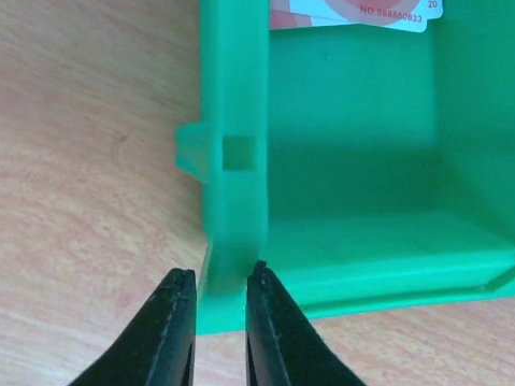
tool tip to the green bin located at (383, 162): 10.6 cm.
